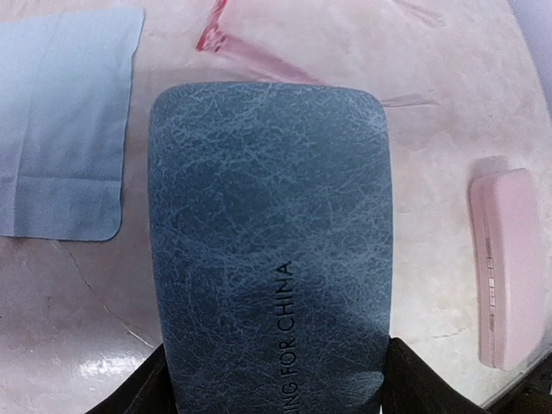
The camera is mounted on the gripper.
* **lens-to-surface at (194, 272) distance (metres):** 0.070
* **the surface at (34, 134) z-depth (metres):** 0.125
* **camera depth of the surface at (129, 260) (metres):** 0.137
